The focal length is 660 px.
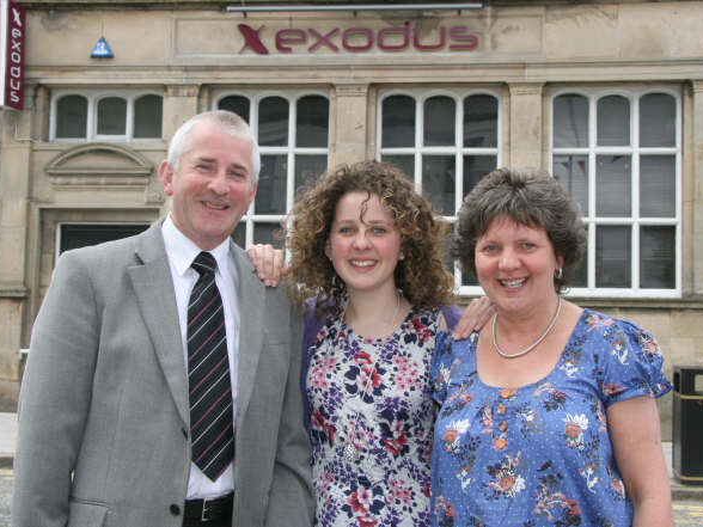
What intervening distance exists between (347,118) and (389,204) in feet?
27.9

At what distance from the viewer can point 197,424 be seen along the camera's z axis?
220 centimetres

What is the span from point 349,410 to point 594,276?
30.3 ft

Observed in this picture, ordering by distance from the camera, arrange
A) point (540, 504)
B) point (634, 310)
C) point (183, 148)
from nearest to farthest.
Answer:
point (540, 504)
point (183, 148)
point (634, 310)

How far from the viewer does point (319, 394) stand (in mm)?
2652

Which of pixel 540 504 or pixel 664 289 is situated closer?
pixel 540 504

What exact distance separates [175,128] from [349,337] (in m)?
9.39

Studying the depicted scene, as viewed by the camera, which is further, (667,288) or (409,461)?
(667,288)

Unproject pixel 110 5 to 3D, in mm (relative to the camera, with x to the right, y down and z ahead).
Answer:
(-4073, -4366, 11188)

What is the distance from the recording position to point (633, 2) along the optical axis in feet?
34.4

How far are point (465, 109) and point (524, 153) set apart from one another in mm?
1321

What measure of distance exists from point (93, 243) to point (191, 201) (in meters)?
9.99

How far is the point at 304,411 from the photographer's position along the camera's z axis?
8.77 feet

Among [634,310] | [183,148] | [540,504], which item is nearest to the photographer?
[540,504]

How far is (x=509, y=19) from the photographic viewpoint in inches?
423

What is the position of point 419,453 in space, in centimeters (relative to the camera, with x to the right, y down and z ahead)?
(26, 74, 257)

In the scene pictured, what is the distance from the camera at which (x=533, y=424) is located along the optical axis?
80.3 inches

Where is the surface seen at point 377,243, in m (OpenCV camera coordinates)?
(0.11, -0.08, 2.72)

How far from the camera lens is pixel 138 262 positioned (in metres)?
2.36

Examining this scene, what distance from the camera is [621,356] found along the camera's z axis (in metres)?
2.11

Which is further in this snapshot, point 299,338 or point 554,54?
point 554,54

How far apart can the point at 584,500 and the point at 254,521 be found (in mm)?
1092

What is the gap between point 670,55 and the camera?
34.2ft
